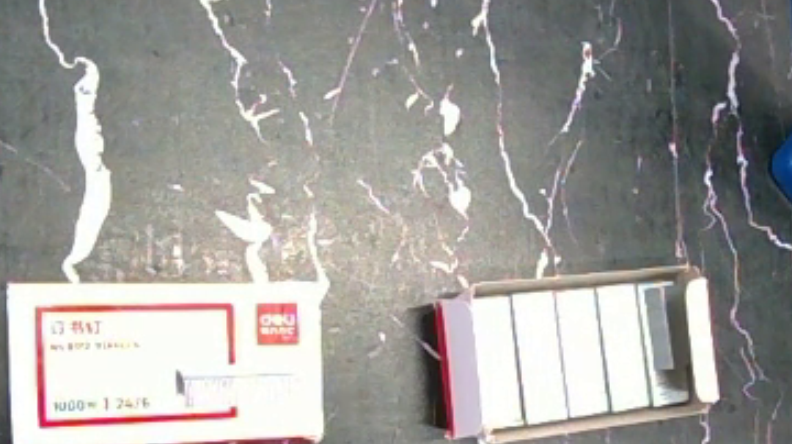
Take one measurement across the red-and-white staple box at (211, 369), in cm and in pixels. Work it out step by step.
Physical size ≈ 6.8 cm
Opposite edges: (10, 371), (322, 368)
Size in the image = √((322 - 10)² + (371 - 368)²) = 312 px
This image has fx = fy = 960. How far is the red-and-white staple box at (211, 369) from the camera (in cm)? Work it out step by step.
Depth = focal length × physical size / size in the image = 960 × 6.8 / 312 = 20.9 cm
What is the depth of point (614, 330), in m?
0.264
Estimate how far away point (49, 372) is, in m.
0.207
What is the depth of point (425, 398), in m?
0.252
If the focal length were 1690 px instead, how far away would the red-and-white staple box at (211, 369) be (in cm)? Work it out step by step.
Depth = focal length × physical size / size in the image = 1690 × 6.8 / 312 = 36.8 cm
